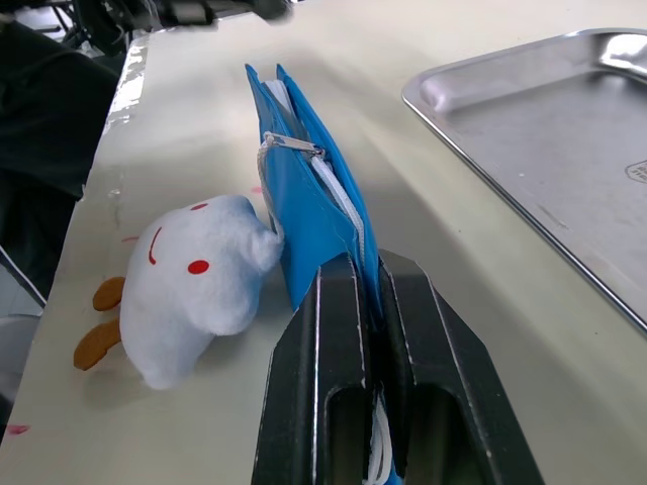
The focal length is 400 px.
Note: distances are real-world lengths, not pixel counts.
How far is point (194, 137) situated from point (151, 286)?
0.640ft

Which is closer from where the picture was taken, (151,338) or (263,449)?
(263,449)

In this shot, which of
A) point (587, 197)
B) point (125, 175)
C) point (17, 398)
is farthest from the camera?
point (125, 175)

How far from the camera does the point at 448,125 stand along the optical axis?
26.4 centimetres

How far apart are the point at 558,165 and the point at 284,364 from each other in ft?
0.751

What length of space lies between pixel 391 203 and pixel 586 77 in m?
0.217

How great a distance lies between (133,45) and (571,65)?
0.576m

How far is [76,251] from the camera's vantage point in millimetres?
233

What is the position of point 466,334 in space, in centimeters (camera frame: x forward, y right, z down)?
(6.5, 2.4, 1.6)

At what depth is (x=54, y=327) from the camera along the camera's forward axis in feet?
0.623

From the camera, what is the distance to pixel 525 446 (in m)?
0.053

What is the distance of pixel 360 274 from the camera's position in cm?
8.4

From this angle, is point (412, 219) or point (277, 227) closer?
point (277, 227)

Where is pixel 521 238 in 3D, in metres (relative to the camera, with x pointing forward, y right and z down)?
(0.189, 0.096, 0.000)

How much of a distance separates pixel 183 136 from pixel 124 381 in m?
0.217

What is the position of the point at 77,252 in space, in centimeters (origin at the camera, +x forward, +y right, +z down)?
(23.2, -14.4, 0.8)

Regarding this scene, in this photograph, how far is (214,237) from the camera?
155 mm

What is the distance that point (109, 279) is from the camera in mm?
209

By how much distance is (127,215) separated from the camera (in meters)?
0.252

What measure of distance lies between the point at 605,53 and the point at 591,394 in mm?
298

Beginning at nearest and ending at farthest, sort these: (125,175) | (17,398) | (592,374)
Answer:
(592,374), (17,398), (125,175)

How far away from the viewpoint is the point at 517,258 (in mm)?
180

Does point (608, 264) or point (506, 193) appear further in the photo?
point (506, 193)
